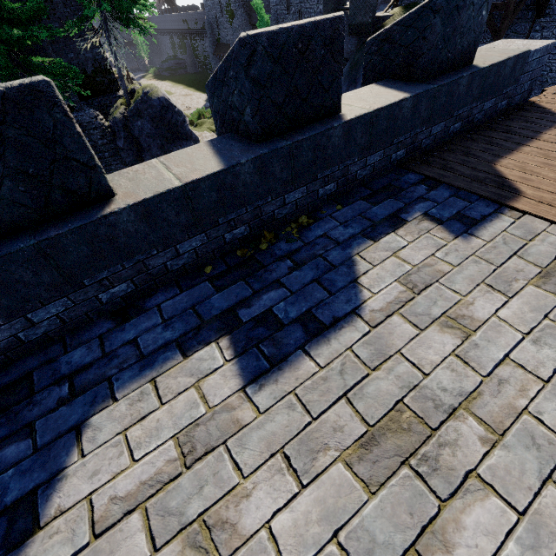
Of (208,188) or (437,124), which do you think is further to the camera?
(437,124)

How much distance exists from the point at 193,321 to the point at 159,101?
20272mm

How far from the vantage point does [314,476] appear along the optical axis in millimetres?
1873

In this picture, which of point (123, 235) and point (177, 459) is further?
point (123, 235)

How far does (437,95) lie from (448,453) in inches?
187

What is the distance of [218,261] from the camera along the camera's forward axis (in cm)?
353

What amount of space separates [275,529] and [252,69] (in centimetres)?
382

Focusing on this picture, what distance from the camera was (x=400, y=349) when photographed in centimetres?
245

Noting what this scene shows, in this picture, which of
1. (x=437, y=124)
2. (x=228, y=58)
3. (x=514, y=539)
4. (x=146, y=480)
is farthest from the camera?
(x=437, y=124)

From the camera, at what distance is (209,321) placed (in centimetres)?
289

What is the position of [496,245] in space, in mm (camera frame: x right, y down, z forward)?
(2481, -370, 3156)

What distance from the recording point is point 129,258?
2883 mm

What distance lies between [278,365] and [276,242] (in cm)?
170

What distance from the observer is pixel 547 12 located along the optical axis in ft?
46.5

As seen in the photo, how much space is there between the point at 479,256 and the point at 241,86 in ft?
10.5

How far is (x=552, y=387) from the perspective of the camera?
2088 millimetres

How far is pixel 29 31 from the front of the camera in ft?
40.5

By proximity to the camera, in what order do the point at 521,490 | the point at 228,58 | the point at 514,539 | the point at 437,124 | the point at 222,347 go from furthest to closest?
the point at 437,124, the point at 228,58, the point at 222,347, the point at 521,490, the point at 514,539

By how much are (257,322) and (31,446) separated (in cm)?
206

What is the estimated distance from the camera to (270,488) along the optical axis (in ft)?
6.09

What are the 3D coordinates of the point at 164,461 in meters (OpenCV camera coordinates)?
(-0.83, 1.35, 2.04)

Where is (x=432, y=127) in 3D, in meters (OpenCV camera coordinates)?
(2.55, -2.49, 4.60)

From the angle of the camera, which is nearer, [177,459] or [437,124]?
[177,459]
